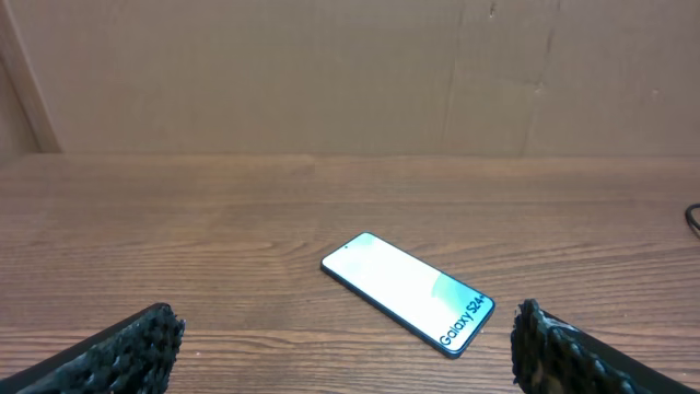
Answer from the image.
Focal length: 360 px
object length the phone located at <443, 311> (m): 0.16
